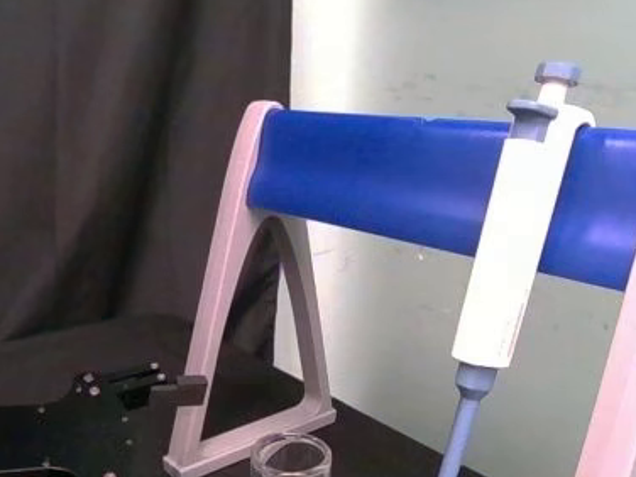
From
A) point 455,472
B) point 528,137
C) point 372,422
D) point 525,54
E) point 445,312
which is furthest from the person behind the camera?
point 445,312

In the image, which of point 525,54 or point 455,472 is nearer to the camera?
point 455,472

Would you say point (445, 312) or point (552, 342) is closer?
point (552, 342)

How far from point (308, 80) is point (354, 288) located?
12.75 inches

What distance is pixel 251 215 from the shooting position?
48.0 centimetres

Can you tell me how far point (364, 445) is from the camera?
561 millimetres

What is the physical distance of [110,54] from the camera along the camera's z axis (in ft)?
2.460

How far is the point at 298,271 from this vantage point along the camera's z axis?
530 millimetres

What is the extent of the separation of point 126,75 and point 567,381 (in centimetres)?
62.3

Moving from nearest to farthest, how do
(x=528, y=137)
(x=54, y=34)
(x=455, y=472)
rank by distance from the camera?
(x=528, y=137) < (x=455, y=472) < (x=54, y=34)

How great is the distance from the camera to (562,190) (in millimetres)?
320

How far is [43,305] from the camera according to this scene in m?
0.757

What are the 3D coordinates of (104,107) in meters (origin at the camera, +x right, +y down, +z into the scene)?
(-0.246, -0.151, 0.755)

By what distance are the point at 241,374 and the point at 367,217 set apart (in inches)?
13.09

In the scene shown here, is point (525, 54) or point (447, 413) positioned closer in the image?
point (525, 54)

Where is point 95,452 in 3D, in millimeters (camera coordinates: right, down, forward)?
(-110, 107, 314)

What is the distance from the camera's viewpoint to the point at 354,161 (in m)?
0.414

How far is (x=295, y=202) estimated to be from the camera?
443mm

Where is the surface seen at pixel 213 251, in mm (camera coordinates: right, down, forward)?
(-76, 9, 482)

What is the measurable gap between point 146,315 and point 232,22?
0.379m

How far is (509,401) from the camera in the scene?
868 mm

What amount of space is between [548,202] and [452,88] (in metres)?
0.565

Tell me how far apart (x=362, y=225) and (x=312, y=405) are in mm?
251
